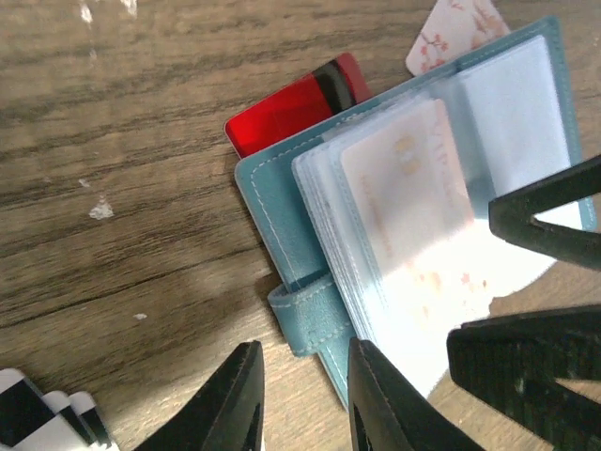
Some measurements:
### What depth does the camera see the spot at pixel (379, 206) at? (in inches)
Depth: 4.3 inches.

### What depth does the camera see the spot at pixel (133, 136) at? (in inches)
Depth: 3.8 inches.

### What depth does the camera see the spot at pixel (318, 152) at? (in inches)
Depth: 3.9 inches.

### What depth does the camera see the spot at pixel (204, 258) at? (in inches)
Depth: 4.3 inches.

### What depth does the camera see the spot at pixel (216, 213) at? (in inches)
Depth: 4.3 inches.

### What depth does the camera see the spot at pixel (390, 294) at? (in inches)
Depth: 4.5 inches.

